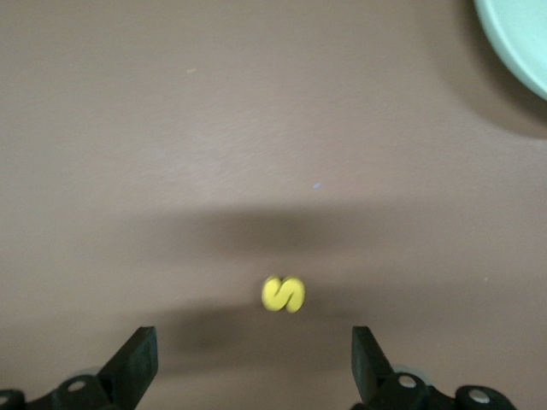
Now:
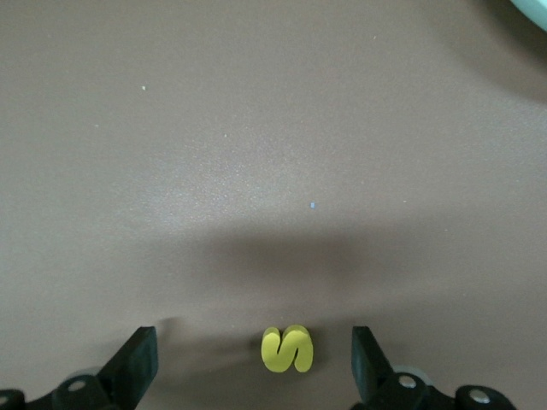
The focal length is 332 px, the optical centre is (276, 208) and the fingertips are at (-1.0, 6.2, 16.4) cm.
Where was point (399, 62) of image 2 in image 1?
[398, 79]
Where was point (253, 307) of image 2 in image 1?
[257, 262]
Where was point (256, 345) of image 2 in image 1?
[258, 288]
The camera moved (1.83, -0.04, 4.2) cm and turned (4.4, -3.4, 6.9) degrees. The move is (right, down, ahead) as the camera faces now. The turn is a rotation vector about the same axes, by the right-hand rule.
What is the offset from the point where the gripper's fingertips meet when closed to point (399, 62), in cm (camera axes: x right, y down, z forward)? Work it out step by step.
In image 1: (398, 79)
Lens distortion: small
Without the rotation = (398, 79) rotated by (-4.4, 3.4, -6.9) degrees = (402, 90)
Parallax in y = 90 − 62 = 28 px
Pixels from centre = 90 − 208 = -118 px
Depth = (focal length × move down − pixels from centre × move ahead) ÷ parallax = (332 × (-0.04) − (-118) × 4.2) ÷ 28 = (-13.28 − (-495.6)) ÷ 28 = 482.32 ÷ 28 = 17.2 cm
Right of the camera = (x − centre x) × depth ÷ focal length = (399 − 276) × 17.2 ÷ 332 = 6.4 cm
Down from the camera = (y − centre y) × depth ÷ focal length = (62 − 208) × 17.2 ÷ 332 = -7.6 cm
From the fingertips = (right, down, depth) − fingertips = (6.4, -7.6, 17.2) − (-1.0, 6.2, 16.4) = (7.4, -13.8, 0.8) cm
Would the fingertips close on that exact spot? no
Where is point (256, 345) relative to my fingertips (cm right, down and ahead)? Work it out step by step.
In image 1: (258, 288)
Lens distortion: small
Without the rotation = (258, 288) rotated by (-4.4, 3.4, -6.9) degrees = (289, 316)
Parallax in x = 289 − 256 = 33 px
Pixels from centre = 289 − 276 = 13 px
Depth = (focal length × move right − pixels from centre × move ahead) ÷ parallax = (332 × 1.83 − 13 × 4.2) ÷ 33 = (607.56 − 54.6) ÷ 33 = 552.96 ÷ 33 = 16.8 cm
Right of the camera = (x − centre x) × depth ÷ focal length = (256 − 276) × 16.8 ÷ 332 = -1.0 cm
Down from the camera = (y − centre y) × depth ÷ focal length = (345 − 208) × 16.8 ÷ 332 = 6.9 cm
From the fingertips = (right, down, depth) − fingertips = (-1.0, 6.9, 16.8) − (-1.0, 6.2, 16.4) = (0.0, 0.7, 0.4) cm
Would the fingertips close on that exact spot? yes
